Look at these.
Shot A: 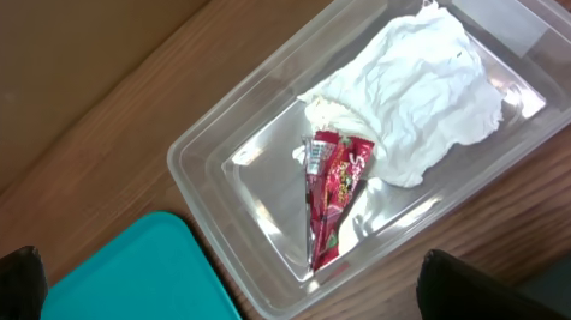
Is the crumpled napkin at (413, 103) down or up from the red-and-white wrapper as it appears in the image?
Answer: up
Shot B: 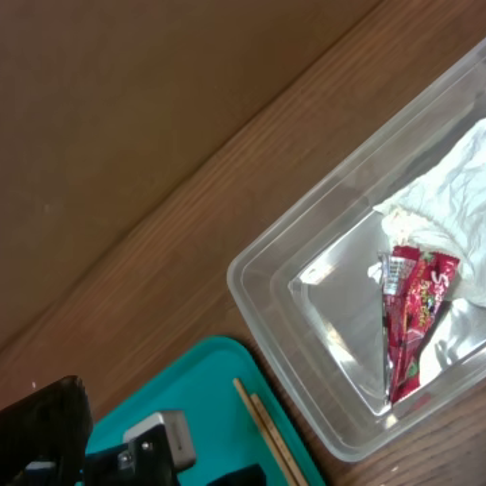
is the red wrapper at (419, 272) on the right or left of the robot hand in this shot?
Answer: right
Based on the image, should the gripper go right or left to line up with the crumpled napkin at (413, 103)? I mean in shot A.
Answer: right
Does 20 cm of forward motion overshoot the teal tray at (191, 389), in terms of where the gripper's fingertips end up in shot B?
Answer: no
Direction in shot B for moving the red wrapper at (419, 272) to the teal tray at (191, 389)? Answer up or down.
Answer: down
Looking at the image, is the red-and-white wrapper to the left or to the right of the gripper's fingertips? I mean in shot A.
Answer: right
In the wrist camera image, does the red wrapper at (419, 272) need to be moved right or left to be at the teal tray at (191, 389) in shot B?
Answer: left
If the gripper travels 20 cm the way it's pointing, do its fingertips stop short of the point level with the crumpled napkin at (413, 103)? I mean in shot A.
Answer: yes
